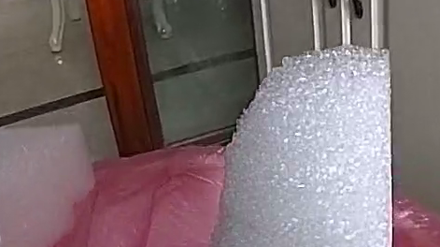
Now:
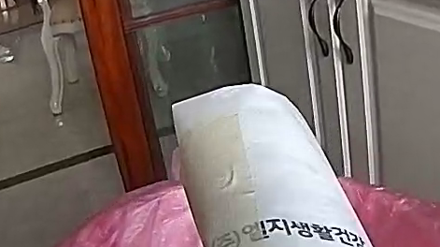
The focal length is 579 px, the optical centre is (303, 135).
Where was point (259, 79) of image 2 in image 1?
[261, 27]
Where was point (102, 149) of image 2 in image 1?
[95, 91]
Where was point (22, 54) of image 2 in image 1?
out of view
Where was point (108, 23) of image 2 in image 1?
out of view
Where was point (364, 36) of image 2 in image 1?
out of view
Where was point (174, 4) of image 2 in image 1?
out of view
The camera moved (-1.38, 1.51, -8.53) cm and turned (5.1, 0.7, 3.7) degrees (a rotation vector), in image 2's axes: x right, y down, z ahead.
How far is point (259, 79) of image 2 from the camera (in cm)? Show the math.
Match in image 1: (261, 27)
Lens distortion: small
Corrected for the turn = (261, 27) rotated by (-5.1, -0.7, -3.7) degrees = (249, 83)
Parallax in x = 249 - 259 = -10 px
Pixels from centre = 249 - 303 = -54 px
Depth = (focal length * move right - pixels from centre * move ahead) / parallax = (579 * (-1.38) - (-54) * (-8.53)) / (-10) = (-799.02 - 460.62) / (-10) = -1259.64 / (-10) = 126.0 cm
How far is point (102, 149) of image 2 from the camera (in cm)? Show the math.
Match in image 1: (95, 91)
Lens distortion: too large to triangulate
Depth: about 209.1 cm
